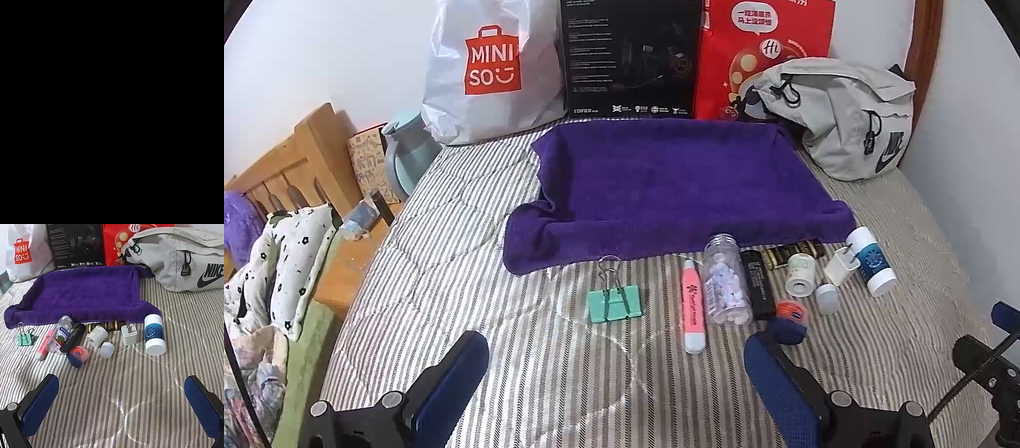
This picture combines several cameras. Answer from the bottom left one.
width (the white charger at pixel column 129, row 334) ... 29 millimeters
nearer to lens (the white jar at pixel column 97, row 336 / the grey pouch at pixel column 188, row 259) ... The white jar
